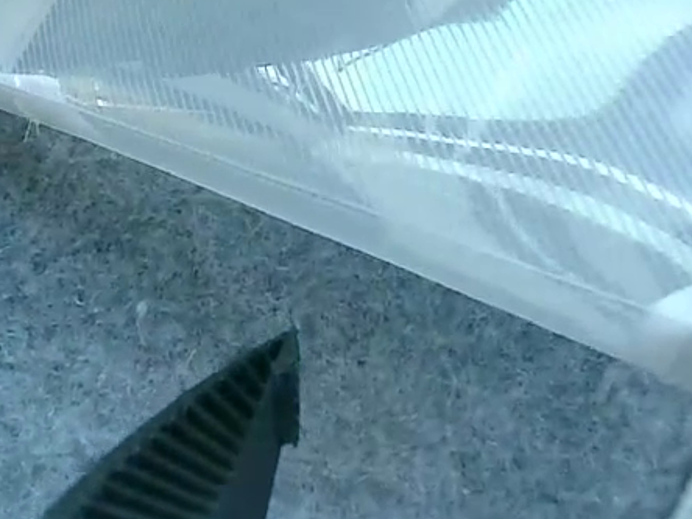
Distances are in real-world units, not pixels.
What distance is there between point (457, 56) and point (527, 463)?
0.114 m

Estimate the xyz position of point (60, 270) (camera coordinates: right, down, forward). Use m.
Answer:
(-0.088, 0.003, 0.214)

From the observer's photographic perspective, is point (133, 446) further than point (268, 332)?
No

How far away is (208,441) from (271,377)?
0.81 inches

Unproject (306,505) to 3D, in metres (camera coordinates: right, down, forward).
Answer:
(-0.011, 0.070, 0.201)

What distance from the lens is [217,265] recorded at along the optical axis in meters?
0.212

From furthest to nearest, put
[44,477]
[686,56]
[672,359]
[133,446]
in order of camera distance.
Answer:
[44,477] > [686,56] > [672,359] > [133,446]

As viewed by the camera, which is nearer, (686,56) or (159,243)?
(686,56)

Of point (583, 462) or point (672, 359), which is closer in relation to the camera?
point (672, 359)

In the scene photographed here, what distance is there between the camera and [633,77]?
0.181 m

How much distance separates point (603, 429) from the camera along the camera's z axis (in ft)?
0.650

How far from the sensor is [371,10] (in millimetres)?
202

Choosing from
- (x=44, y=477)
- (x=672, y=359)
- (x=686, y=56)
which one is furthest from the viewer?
(x=44, y=477)

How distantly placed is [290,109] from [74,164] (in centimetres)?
7.8

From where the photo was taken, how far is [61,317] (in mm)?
212

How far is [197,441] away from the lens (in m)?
0.105

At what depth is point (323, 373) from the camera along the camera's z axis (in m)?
0.206

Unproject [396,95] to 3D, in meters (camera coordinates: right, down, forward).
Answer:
(0.014, -0.044, 0.189)

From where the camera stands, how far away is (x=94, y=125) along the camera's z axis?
185 millimetres

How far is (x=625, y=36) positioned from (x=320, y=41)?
0.081m

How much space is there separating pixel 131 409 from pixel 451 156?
11.8cm

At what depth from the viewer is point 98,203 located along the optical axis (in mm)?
216

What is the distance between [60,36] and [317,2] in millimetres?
74
